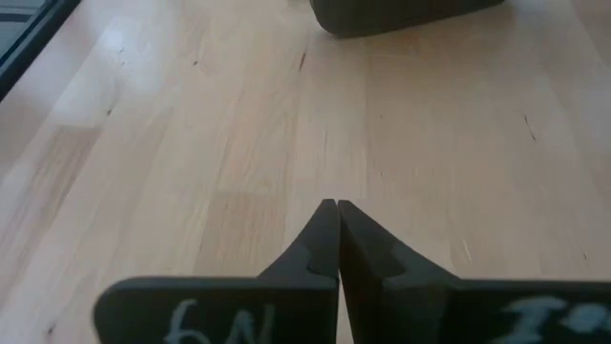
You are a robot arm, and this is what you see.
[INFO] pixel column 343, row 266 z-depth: 8.9 cm
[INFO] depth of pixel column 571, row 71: 24.1 cm
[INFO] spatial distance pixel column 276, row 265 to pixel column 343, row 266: 3.1 cm
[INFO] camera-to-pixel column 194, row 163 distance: 20.4 cm
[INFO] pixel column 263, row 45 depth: 26.4 cm
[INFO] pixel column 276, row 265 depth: 6.4 cm
